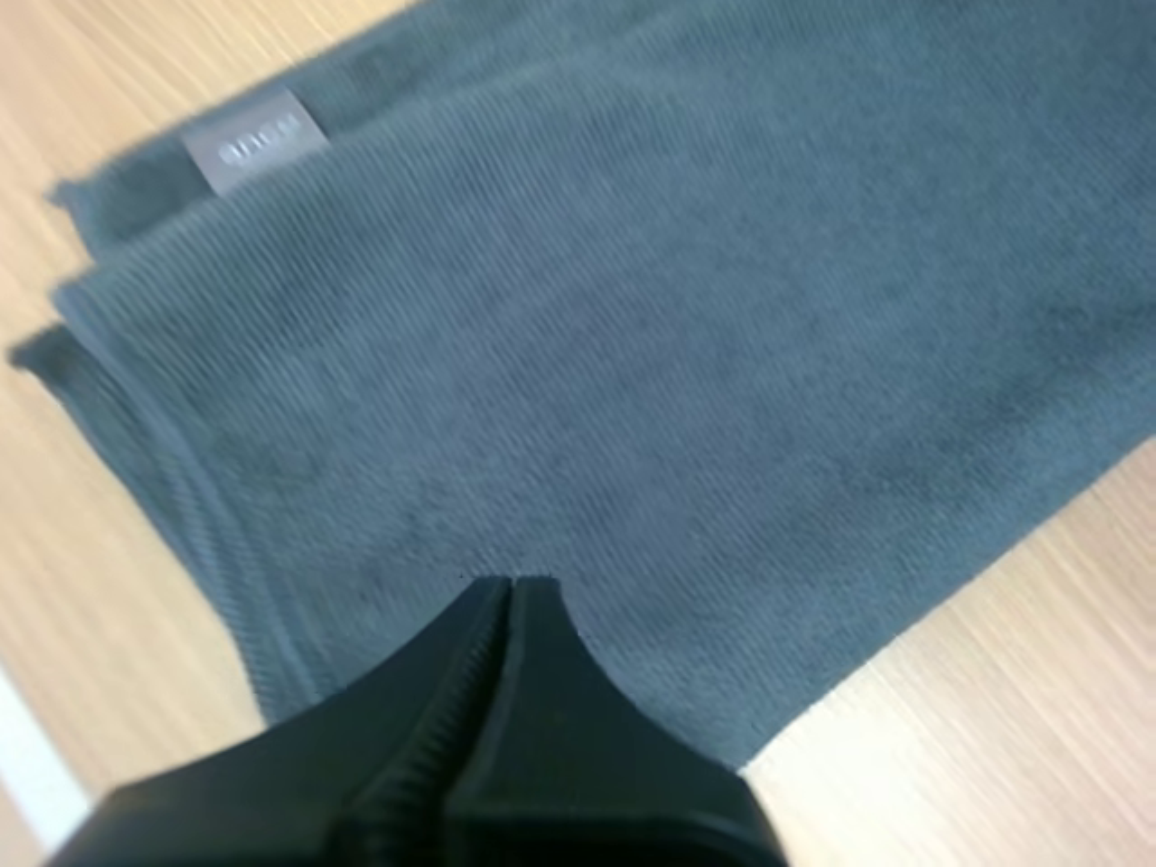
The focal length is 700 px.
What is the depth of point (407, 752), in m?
0.063
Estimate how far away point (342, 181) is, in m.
0.171
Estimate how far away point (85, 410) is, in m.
0.168
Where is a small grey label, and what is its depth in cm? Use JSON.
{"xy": [259, 147], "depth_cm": 18.9}
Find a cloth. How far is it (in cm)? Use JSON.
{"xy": [687, 326], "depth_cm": 18.1}
